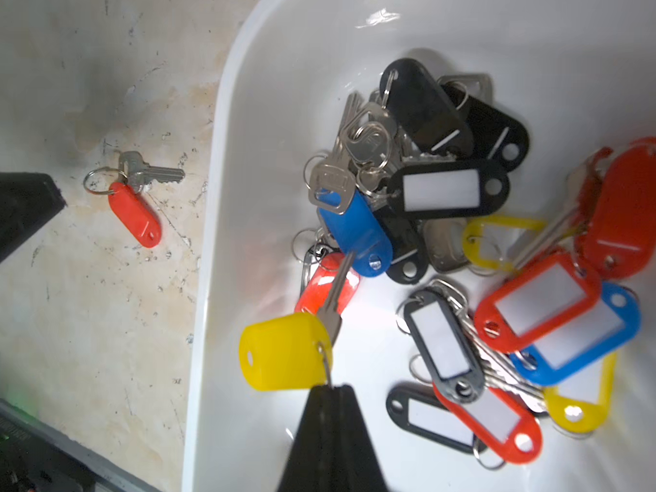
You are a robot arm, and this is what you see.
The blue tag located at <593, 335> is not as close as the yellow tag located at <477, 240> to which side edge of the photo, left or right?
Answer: left
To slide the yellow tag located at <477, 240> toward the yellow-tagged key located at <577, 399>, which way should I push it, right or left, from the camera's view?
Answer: right
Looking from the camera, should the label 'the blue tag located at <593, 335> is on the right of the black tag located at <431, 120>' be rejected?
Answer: no
